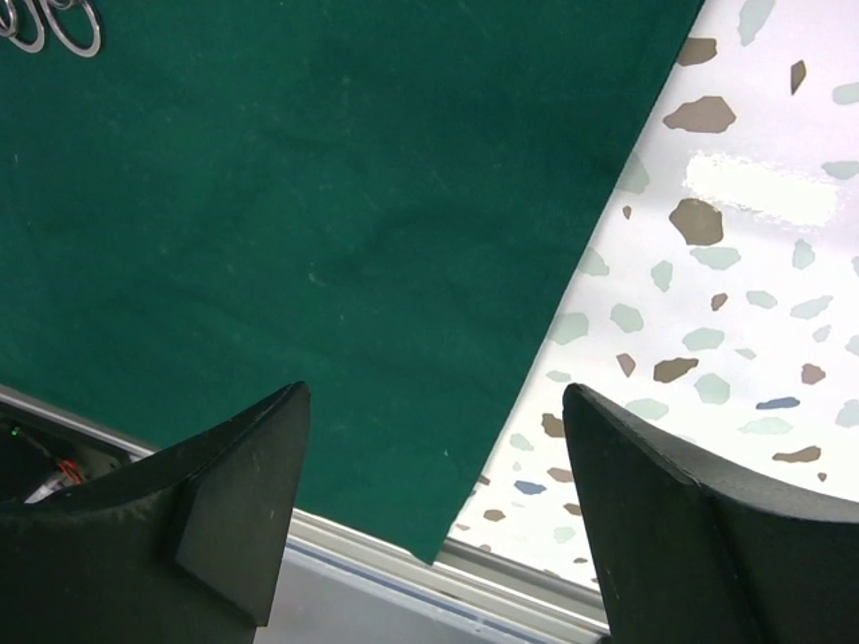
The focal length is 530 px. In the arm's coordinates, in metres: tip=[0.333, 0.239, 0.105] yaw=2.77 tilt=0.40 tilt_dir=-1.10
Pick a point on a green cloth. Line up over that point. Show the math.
Green cloth: at (341, 195)
Where the gripper would land: (502, 254)
Offset right in the image ~ -0.072 m
Offset up in the image ~ 0.018 m
Image right, in the arm's axes = (cos(yaw), sin(yaw)) = (cos(2.77), sin(2.77)) = (-0.932, 0.363)
Image up, in the arm's axes = (-sin(yaw), cos(yaw)) = (-0.363, -0.932)
Move = offset right * image right + offset up * image up = -0.072 * (-0.932, 0.363) + 0.018 * (-0.363, -0.932) = (0.061, -0.043) m
Goal = tip + move = (0.333, 0.239) + (0.061, -0.043) = (0.394, 0.196) m
Distance to move = sqrt(0.061**2 + (-0.043)**2) = 0.075 m
Lined up to begin with (within 0.02 m)? 0.075 >= 0.02, so no
